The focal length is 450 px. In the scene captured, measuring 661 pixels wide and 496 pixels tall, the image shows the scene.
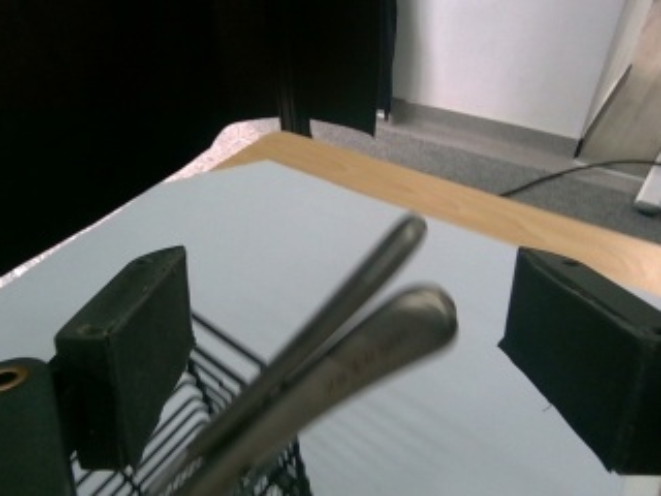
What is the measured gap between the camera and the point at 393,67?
74.76 inches

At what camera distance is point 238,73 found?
144.9 centimetres

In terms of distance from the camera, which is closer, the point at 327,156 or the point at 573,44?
the point at 327,156

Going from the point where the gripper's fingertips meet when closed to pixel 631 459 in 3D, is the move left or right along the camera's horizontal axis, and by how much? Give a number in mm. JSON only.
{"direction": "right", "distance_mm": 44}

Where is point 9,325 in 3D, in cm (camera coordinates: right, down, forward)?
(-26.6, 6.4, 35.6)

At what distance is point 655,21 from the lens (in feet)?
8.761

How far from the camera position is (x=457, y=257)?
0.392 meters

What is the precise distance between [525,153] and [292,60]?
0.925 meters

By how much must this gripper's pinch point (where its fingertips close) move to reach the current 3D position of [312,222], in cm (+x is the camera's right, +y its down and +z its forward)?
(-2.1, -3.2, 32.7)

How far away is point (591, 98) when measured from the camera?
153.0 centimetres

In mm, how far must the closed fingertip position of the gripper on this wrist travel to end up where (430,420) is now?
207

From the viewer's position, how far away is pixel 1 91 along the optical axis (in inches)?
37.71

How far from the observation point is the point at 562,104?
1.593m

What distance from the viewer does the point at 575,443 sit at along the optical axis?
268 mm

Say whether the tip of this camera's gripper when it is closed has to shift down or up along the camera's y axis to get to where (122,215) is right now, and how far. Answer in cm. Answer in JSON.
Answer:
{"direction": "up", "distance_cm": 4.0}

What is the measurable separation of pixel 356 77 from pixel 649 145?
113.3 cm

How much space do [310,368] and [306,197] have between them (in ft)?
1.181

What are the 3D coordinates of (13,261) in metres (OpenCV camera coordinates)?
(-0.824, 0.035, 1.121)

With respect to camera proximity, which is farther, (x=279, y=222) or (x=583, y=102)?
(x=583, y=102)

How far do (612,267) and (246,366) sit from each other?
32.1 centimetres

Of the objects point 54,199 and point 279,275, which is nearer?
point 279,275

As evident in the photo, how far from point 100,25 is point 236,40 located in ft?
1.387

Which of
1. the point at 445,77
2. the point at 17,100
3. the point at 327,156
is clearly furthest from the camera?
the point at 445,77

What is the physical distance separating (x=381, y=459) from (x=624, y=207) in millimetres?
1486

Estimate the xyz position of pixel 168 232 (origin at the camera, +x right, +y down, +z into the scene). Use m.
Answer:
(-0.161, -0.015, 0.439)

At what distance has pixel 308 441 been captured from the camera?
0.909ft

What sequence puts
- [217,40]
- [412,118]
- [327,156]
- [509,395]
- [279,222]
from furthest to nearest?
[412,118]
[217,40]
[327,156]
[279,222]
[509,395]
